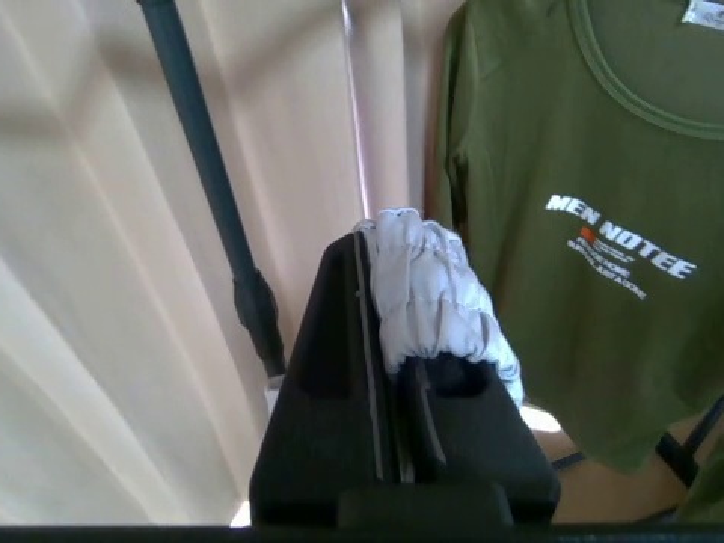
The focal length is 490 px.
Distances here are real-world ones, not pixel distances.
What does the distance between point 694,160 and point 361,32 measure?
296 millimetres

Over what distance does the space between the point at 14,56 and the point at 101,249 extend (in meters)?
0.214

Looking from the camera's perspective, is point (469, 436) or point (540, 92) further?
point (540, 92)

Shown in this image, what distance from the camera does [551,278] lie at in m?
0.570

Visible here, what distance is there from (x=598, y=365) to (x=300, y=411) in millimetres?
592

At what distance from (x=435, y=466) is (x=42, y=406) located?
0.782m

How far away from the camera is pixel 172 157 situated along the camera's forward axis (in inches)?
18.80

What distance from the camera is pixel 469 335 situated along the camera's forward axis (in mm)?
89

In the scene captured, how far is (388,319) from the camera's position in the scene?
0.096 metres

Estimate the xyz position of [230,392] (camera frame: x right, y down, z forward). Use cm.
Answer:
(-20.3, 18.5, 74.4)

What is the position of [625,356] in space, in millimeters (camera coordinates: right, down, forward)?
(286, 93, 553)

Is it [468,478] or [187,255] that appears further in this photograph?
[187,255]

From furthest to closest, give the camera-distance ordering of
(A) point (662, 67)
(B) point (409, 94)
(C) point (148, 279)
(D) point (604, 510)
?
1. (D) point (604, 510)
2. (C) point (148, 279)
3. (B) point (409, 94)
4. (A) point (662, 67)

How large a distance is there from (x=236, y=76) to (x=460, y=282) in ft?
1.496

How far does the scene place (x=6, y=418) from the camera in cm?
64.9

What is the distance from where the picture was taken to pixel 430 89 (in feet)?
1.773

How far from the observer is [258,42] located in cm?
45.7

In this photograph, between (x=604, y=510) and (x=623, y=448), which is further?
(x=604, y=510)

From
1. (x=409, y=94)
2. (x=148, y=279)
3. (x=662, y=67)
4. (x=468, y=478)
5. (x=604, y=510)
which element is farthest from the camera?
(x=604, y=510)

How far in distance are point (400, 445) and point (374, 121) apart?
18.02 inches

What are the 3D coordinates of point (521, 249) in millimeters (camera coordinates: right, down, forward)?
(177, -25, 567)

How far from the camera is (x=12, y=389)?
63.1 cm

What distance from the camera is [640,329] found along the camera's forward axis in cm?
52.3
